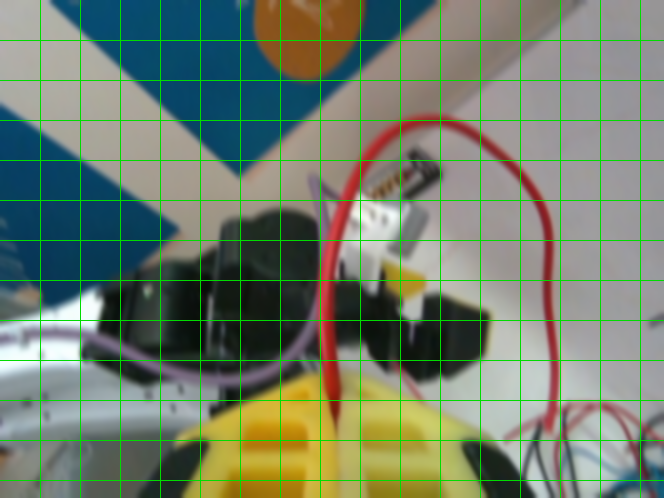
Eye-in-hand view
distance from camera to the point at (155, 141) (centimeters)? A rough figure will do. 54
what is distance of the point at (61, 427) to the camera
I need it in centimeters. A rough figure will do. 37
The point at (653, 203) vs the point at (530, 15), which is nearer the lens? point at (653, 203)
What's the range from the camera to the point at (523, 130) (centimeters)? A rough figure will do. 56
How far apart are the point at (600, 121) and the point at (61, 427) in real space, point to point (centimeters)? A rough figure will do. 68
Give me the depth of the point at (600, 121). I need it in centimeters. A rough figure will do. 51
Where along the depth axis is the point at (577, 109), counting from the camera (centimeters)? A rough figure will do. 53
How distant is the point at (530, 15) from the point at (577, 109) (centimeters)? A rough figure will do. 25
